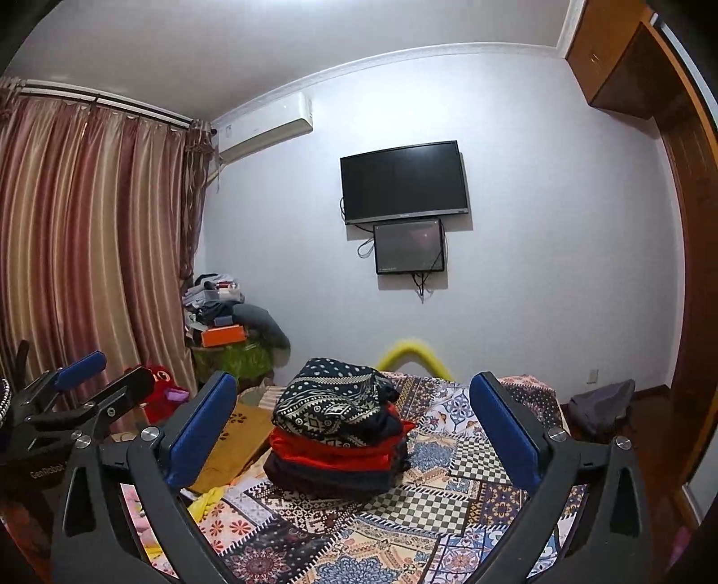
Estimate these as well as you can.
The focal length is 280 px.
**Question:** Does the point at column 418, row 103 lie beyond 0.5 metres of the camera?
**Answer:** yep

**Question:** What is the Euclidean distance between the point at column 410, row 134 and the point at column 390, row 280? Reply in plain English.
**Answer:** Around 0.84 metres, point to point.

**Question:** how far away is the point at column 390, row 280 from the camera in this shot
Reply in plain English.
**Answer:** The depth is 1.47 metres.

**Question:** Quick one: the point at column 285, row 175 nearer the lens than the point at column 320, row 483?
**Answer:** nope

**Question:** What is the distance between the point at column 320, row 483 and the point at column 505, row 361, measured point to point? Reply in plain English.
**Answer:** About 1.26 metres, straight-line.

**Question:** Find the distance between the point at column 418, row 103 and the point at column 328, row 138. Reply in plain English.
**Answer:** roughly 0.59 metres

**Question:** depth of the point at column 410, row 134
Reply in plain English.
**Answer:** It's 1.32 metres away.

